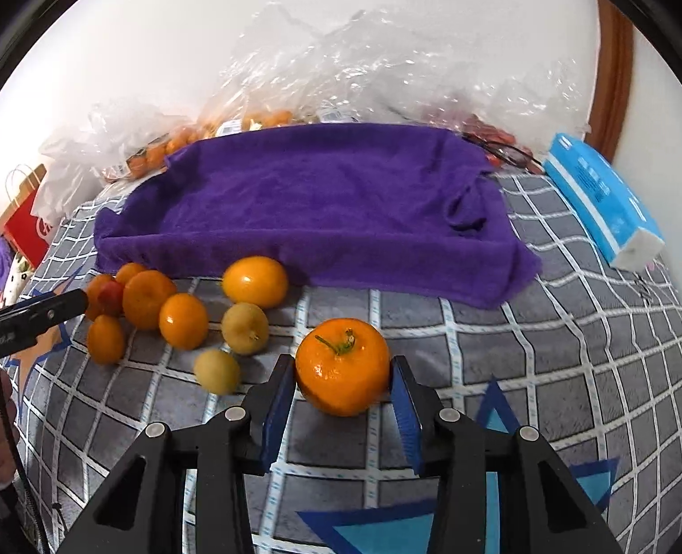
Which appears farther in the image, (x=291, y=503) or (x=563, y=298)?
(x=563, y=298)

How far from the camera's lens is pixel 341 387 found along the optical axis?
97mm

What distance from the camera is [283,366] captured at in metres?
0.101

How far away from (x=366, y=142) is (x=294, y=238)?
0.191 meters

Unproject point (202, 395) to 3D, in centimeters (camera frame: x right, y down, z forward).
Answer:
(-7.6, 6.3, 12.6)

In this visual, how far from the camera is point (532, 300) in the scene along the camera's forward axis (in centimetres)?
14.8

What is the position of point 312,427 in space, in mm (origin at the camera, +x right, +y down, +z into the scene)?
(-13, 70, 115)

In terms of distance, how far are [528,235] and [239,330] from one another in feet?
0.754

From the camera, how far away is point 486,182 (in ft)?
0.597

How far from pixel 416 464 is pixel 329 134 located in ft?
1.029

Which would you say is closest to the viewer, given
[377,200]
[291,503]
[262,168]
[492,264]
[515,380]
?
[291,503]

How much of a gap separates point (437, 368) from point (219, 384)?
4.30 inches

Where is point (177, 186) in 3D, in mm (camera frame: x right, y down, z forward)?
(-182, -104, 257)

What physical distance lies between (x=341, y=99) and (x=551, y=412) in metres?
0.365

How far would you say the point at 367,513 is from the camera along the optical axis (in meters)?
0.083

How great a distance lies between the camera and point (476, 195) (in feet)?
0.589

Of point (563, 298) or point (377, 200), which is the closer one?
point (563, 298)

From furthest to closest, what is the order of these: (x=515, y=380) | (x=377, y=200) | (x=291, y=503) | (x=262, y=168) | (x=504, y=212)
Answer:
(x=262, y=168) > (x=377, y=200) > (x=504, y=212) > (x=515, y=380) > (x=291, y=503)

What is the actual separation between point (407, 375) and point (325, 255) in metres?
0.084

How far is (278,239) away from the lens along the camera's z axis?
0.154 m

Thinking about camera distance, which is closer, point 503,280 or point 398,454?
point 398,454

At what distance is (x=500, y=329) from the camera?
0.449 feet

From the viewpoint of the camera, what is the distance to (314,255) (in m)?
0.157
